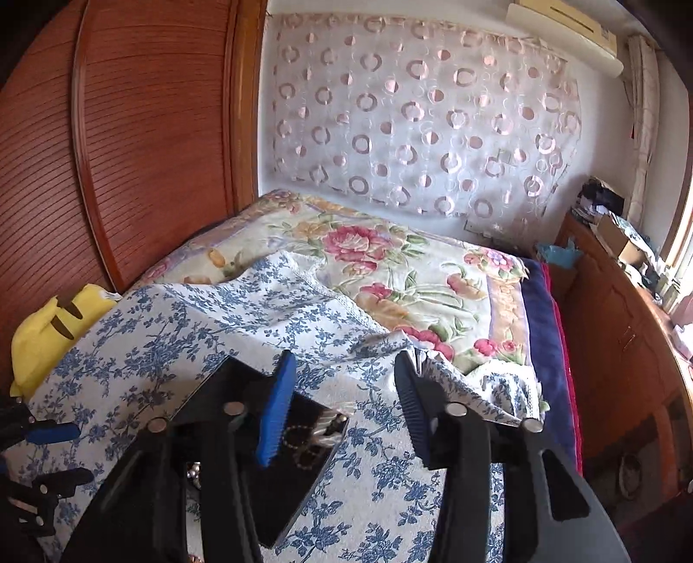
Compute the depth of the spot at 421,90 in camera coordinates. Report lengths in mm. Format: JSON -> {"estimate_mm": 1338}
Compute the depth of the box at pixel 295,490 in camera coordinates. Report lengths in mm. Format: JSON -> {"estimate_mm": 148}
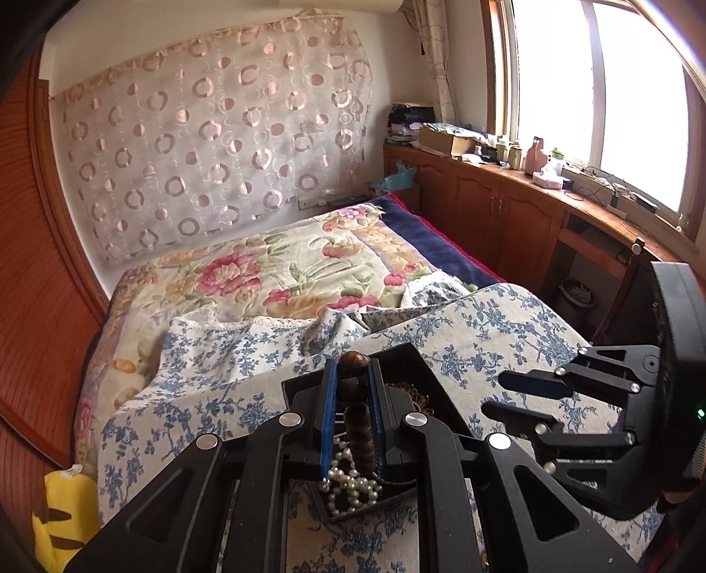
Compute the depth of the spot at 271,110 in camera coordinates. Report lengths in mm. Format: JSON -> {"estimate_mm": 1449}
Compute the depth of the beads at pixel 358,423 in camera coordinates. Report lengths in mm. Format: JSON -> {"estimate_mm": 117}
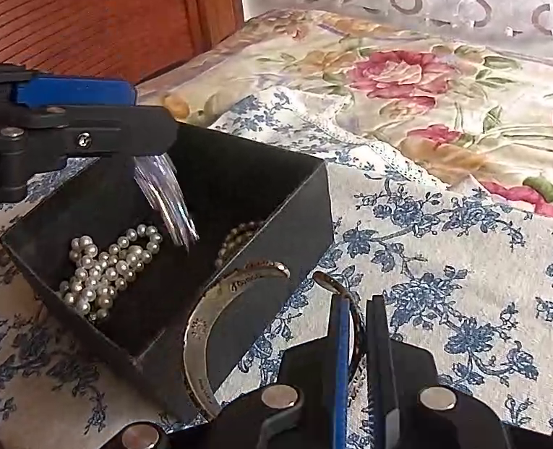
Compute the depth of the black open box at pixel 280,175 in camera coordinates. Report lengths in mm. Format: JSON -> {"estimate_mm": 226}
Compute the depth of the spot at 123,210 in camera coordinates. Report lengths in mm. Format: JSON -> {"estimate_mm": 268}
